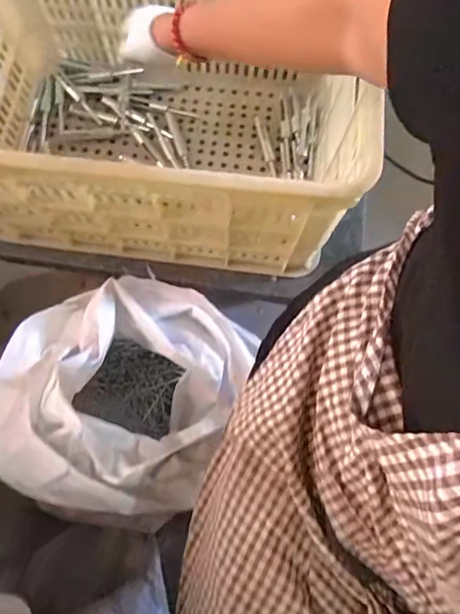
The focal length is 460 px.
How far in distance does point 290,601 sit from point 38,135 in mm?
720

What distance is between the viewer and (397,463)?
23.6 centimetres

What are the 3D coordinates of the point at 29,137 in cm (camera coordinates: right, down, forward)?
(-33.2, -28.4, 71.4)

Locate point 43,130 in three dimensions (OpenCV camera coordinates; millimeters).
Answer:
(-312, -298, 722)

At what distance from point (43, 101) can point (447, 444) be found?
2.488ft

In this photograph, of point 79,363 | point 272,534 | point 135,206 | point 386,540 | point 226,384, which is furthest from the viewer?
point 226,384

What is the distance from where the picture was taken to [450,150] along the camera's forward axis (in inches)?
9.67

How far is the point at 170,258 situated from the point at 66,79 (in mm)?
359

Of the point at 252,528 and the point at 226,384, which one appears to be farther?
the point at 226,384

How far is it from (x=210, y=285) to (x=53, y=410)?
291 millimetres

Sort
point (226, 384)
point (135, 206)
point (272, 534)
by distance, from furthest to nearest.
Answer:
point (226, 384) > point (135, 206) > point (272, 534)

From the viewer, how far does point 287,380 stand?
377 mm

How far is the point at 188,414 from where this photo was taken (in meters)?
0.709

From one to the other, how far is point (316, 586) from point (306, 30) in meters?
0.438

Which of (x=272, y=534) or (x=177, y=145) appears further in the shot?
(x=177, y=145)

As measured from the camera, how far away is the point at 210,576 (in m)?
0.404

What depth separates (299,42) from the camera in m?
0.360

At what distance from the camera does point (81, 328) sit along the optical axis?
62.7cm

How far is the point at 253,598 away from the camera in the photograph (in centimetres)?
38.0

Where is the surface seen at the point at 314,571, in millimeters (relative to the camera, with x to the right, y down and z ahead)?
(64, 202, 387)

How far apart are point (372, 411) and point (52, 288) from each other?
806mm

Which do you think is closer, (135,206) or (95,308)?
(135,206)

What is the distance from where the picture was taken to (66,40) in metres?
0.696
